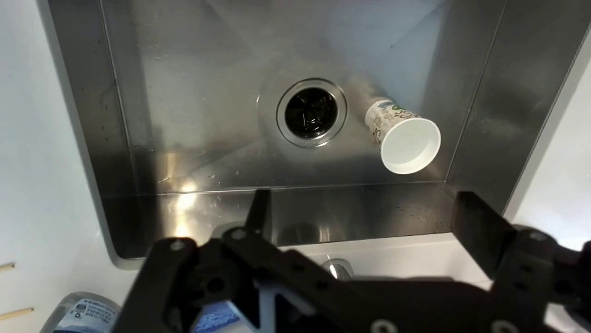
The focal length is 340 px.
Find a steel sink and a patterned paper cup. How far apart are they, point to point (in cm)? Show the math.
Steel sink: at (208, 92), depth: about 50.3 cm
Patterned paper cup: at (393, 122), depth: about 46.6 cm
Gap across the image: about 26.9 cm
Depth gap = 50.3 - 46.6 = 3.7 cm
Straight-line distance = sqrt(gap across the image^2 + depth gap^2) = sqrt(26.9^2 + 3.7^2) = 27.2 cm
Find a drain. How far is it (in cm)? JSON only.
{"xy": [311, 113], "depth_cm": 56.4}
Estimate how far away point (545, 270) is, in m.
0.092
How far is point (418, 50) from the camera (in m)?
0.533
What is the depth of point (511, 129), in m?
0.516
